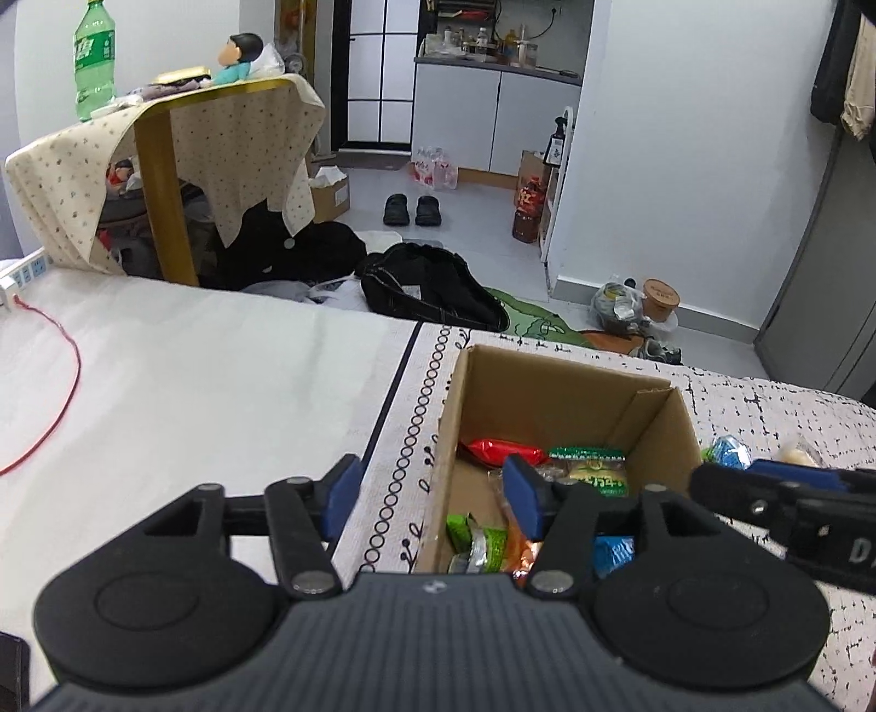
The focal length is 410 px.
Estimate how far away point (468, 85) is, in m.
1.92
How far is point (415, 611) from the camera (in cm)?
5.3
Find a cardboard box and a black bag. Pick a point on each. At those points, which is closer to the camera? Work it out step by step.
Cardboard box: at (542, 401), depth ≈ 27.4 cm
Black bag: at (421, 282), depth ≈ 96.0 cm
Compare the depths: 27.4 < 96.0
Closer: cardboard box
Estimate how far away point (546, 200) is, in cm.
154.5
